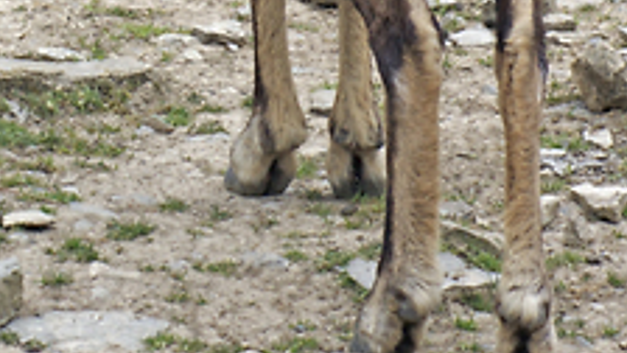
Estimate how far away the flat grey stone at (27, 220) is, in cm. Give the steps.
Edges: (1, 220), (54, 220)
True size ≈ 15.3 cm
Size in pixels = 54 - 1 = 53 px
Focal length ≈ 3400 px
Distance = focal length * true size / size in pixels = 3400 * 15.3 / 53 = 981.5 cm
